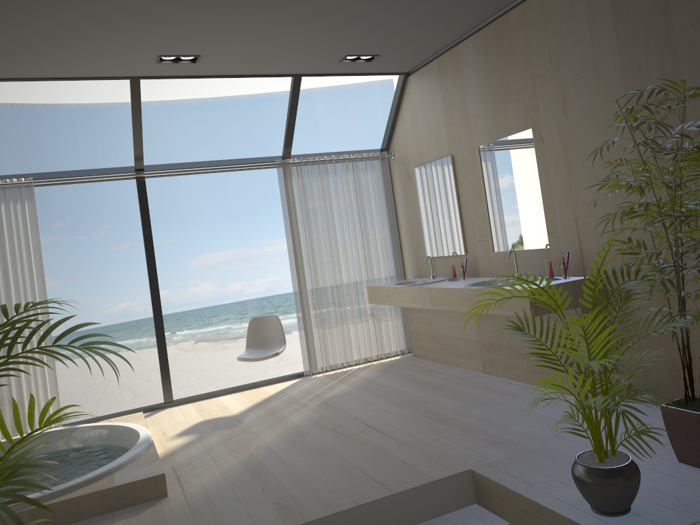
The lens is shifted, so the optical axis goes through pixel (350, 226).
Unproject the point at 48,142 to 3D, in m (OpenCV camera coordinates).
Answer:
(-7.18, -1.99, 14.39)

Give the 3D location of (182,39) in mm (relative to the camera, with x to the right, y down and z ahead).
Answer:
(-1154, -1285, 4160)

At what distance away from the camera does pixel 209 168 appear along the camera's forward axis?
551 cm

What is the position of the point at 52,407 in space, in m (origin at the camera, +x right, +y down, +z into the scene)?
(-2.41, 1.48, 4.92)

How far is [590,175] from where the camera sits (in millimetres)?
3873

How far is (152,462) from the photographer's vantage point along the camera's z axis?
344 cm

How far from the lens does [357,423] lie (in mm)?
4074

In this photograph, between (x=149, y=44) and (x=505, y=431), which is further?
(x=149, y=44)

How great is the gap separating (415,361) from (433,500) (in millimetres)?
2916

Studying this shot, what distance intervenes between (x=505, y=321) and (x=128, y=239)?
40.5ft

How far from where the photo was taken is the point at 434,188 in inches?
219

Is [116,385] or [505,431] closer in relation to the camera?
[505,431]

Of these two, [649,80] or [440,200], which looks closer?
[649,80]

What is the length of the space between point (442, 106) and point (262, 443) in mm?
3158

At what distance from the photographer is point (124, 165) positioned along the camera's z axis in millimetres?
15105

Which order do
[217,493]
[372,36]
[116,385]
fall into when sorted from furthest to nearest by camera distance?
[116,385] → [372,36] → [217,493]

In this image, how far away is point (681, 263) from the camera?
278cm

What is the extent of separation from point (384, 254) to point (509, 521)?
141 inches

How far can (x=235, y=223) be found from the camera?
15.8 metres

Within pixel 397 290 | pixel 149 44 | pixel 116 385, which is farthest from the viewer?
pixel 116 385

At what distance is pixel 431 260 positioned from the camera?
580 centimetres

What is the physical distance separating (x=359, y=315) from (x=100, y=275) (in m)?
10.6

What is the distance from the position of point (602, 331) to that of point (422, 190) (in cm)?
340
